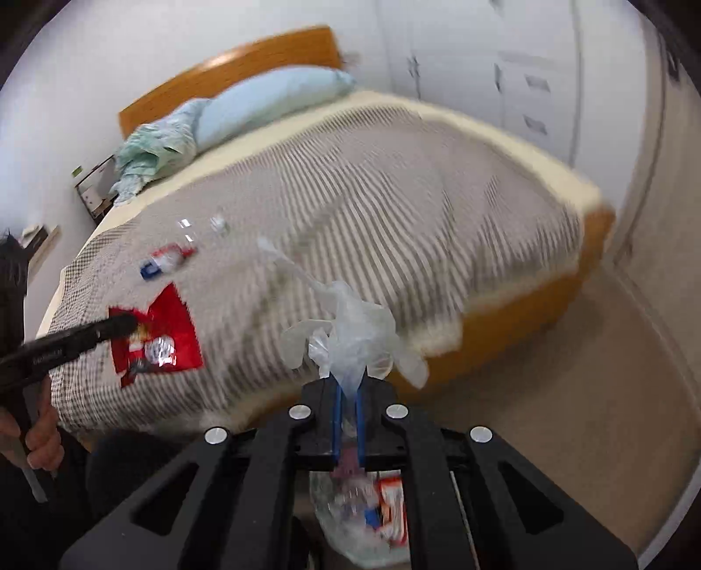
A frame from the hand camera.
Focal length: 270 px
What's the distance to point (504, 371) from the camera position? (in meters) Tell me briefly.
The distance from the camera to point (504, 371) is 0.667m.
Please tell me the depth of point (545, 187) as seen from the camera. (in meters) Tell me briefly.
From the viewpoint of this photo, point (545, 187) is 0.380m away.
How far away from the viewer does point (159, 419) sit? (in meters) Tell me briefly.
The z-distance from the camera to point (159, 419) is 0.275m.
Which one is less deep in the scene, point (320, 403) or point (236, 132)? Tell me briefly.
Depth-wise, of point (320, 403) and point (236, 132), the nearer is point (320, 403).
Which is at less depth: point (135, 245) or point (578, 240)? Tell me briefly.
Looking at point (135, 245) and point (578, 240), what sits nearer the lens is point (578, 240).
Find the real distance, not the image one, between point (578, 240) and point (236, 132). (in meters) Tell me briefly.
The distance of point (578, 240) from point (236, 132) is about 1.469m.
